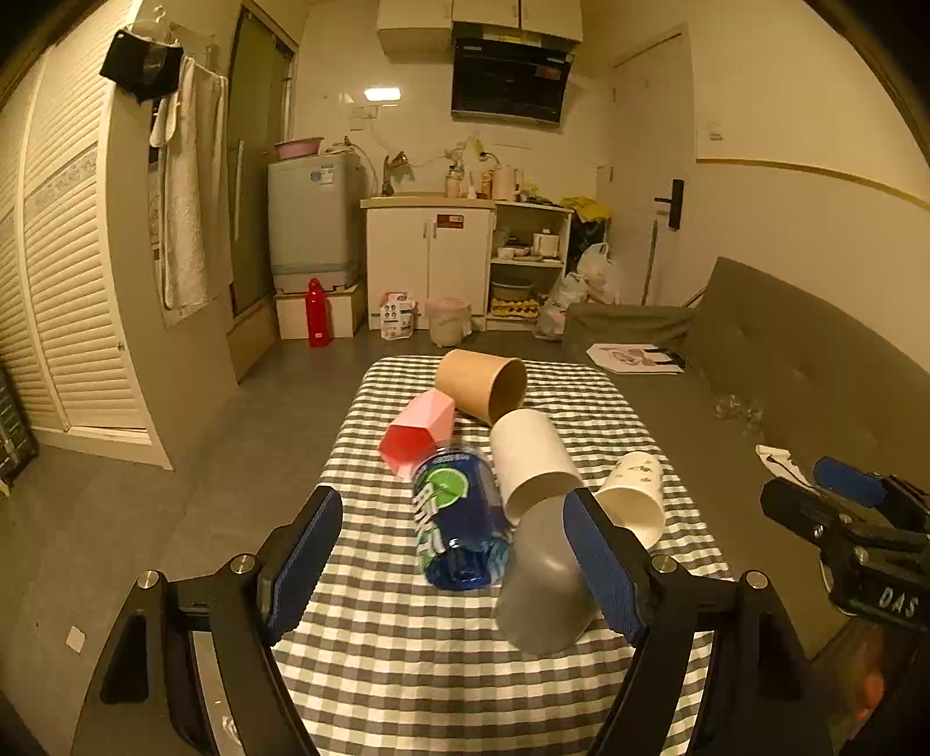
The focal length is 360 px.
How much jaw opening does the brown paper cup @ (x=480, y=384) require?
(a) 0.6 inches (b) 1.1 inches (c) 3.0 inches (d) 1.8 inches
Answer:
(c)
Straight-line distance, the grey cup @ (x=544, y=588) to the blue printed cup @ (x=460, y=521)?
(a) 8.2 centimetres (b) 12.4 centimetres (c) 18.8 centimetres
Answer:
(a)
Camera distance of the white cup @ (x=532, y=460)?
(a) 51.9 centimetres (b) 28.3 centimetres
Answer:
(b)
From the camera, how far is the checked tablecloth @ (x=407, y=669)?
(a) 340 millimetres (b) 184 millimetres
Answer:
(b)
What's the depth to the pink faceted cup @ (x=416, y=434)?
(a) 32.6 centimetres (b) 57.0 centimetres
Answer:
(a)
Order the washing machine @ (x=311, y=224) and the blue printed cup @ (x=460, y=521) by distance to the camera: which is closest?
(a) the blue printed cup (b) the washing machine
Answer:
(a)
